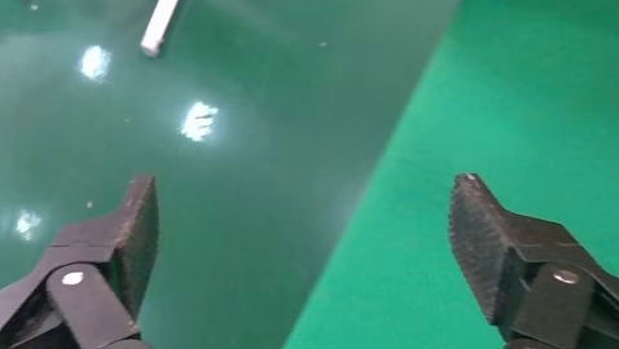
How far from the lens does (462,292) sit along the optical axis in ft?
0.88

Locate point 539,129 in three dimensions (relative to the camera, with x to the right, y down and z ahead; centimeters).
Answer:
(10.5, -2.1, 26.9)

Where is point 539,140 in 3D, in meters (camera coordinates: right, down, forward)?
(0.105, -0.016, 0.268)

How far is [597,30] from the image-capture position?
0.874 ft

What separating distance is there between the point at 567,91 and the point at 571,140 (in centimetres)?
2.3

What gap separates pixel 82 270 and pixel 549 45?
243 millimetres

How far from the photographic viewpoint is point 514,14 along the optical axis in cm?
28.5

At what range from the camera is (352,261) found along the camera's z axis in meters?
0.30

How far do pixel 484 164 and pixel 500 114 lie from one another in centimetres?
2.6

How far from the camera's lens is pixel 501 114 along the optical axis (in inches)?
10.94

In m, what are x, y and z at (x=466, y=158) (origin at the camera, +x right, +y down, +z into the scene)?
(0.076, -0.008, 0.281)

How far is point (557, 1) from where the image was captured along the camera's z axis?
0.909 feet

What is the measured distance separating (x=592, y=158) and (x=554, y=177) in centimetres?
1.7

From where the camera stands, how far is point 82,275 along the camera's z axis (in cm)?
10.7

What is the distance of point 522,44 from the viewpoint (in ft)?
0.92

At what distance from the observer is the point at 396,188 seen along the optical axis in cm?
29.4
